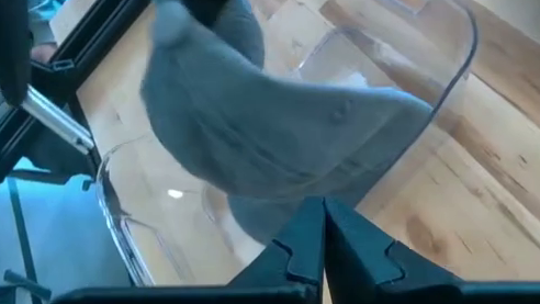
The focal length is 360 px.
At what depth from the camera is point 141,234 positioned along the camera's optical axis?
406mm

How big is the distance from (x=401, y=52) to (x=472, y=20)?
0.190 feet

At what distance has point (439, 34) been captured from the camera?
279 mm

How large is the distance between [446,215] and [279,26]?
0.245 meters

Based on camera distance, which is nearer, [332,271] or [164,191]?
[332,271]

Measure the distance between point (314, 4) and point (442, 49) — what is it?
139mm

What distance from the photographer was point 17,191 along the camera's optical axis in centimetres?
232.3

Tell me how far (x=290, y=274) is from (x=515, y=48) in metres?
0.274

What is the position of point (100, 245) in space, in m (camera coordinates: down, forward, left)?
(0.454, 1.775, 0.822)

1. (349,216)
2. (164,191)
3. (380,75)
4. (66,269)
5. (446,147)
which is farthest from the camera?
(66,269)

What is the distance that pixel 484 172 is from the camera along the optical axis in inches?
9.45

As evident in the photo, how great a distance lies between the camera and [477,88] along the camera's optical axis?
255 mm

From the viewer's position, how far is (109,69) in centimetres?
51.4

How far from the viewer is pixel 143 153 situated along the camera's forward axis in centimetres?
43.7

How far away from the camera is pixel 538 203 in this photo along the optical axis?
0.219 metres

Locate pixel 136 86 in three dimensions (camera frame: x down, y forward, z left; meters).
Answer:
(-0.086, 0.471, 0.172)

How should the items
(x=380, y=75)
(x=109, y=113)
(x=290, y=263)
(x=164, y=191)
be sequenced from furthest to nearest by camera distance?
(x=109, y=113), (x=164, y=191), (x=380, y=75), (x=290, y=263)

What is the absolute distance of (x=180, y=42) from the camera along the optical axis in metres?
0.130

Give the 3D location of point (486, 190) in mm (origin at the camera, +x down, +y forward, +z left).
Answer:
(27, 237, -151)

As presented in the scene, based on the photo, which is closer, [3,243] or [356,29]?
[356,29]

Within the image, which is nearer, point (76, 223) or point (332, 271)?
point (332, 271)

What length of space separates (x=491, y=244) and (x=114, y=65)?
0.496 m
